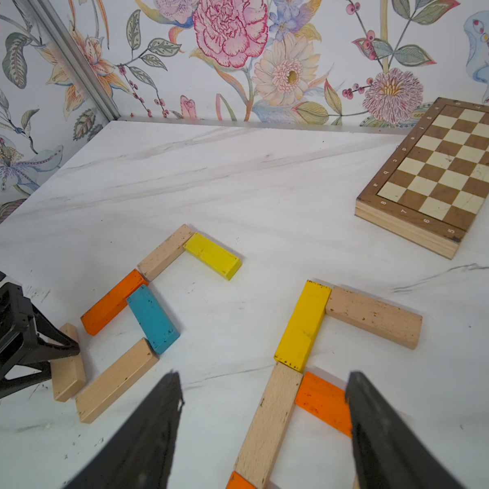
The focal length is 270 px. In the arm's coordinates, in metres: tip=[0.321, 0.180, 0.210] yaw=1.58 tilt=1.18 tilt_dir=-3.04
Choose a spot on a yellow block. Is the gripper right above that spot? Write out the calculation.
Yellow block: pixel (298, 338)
Where the gripper would land: (311, 449)
Error right in the picture ≈ -0.002 m
Error up in the picture ≈ 0.086 m
Picture right, in the arm's axes = (cos(yaw), sin(yaw)) = (cos(1.58), sin(1.58)) = (-0.009, 1.000)
Picture up, in the arm's axes = (-sin(yaw), cos(yaw)) = (-1.000, -0.009)
Move = error right × picture right + error up × picture up = -0.002 × (-0.009, 1.000) + 0.086 × (-1.000, -0.009) = (-0.086, -0.003) m
Goal = tip + move = (0.321, 0.180) + (-0.086, -0.003) = (0.235, 0.177) m
Distance to move = √((-0.086)² + (-0.003)²) = 0.086 m
Lined up (within 0.02 m)? 0.086 ≥ 0.02, so no
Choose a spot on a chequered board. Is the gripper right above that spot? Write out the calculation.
Chequered board: pixel (437, 177)
Where the gripper would land: (311, 449)
Error right in the picture ≈ 0.188 m
Error up in the picture ≈ 0.253 m
Picture right, in the arm's axes = (cos(yaw), sin(yaw)) = (cos(1.58), sin(1.58)) = (-0.009, 1.000)
Picture up, in the arm's axes = (-sin(yaw), cos(yaw)) = (-1.000, -0.009)
Move = error right × picture right + error up × picture up = 0.188 × (-0.009, 1.000) + 0.253 × (-1.000, -0.009) = (-0.255, 0.186) m
Goal = tip + move = (0.321, 0.180) + (-0.255, 0.186) = (0.066, 0.366) m
Distance to move = √((-0.255)² + 0.186²) = 0.316 m
Lined up (within 0.02 m)? 0.316 ≥ 0.02, so no
